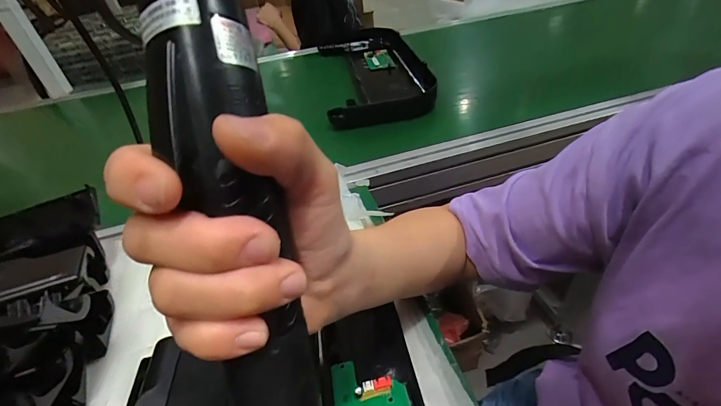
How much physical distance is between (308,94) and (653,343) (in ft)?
2.62

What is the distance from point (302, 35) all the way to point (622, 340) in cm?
146.9

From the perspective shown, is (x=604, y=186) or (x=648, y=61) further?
(x=648, y=61)

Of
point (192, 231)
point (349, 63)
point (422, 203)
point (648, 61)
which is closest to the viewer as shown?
point (192, 231)

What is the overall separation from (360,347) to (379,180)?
0.27m

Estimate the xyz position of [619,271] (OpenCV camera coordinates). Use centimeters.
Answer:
(17.7, 4.7, 24.3)

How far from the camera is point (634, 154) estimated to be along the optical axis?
218 mm

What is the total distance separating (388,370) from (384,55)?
2.479ft

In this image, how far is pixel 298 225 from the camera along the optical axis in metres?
0.15

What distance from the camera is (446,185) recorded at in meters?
0.56

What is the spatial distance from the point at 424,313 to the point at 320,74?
675mm

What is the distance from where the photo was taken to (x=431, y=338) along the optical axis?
0.31 metres

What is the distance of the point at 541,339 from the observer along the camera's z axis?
42.30 inches

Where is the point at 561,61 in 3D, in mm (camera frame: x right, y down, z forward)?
(682, -479, 1202)

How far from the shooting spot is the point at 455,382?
28.2cm

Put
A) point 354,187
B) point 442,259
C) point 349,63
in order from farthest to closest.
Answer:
point 349,63, point 354,187, point 442,259

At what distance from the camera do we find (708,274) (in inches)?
7.31

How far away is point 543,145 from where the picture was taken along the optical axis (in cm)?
55.8

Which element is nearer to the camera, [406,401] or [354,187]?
[406,401]

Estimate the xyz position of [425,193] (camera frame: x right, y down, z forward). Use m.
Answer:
(0.102, -0.014, 0.561)

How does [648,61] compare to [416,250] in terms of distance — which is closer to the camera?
[416,250]

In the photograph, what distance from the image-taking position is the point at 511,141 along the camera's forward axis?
0.54 m

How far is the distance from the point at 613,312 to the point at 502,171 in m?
0.35
